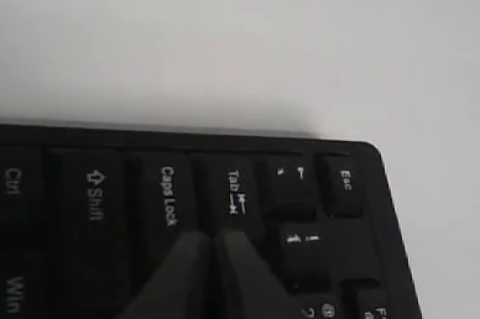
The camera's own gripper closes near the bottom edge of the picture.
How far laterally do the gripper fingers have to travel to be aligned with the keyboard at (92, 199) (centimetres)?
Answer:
2.7 centimetres to the left.
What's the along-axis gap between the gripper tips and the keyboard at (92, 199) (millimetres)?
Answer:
28 millimetres ahead.
